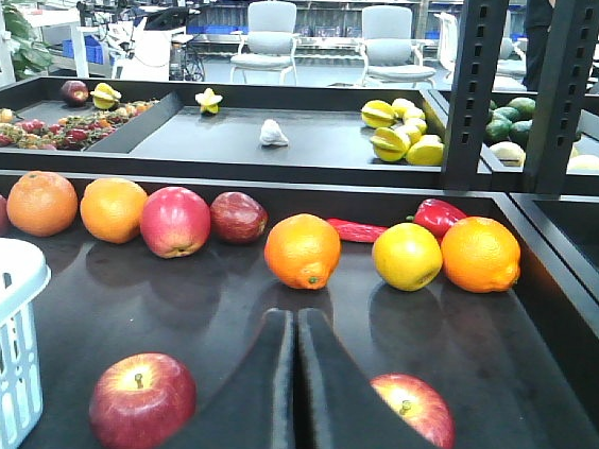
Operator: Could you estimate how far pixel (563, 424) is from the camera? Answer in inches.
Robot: About 18.2in
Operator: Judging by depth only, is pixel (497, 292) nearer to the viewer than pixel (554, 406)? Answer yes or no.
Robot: No
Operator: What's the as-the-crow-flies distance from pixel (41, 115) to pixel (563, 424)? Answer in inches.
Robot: About 54.9in
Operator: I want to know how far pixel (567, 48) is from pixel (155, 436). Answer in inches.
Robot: About 26.4in
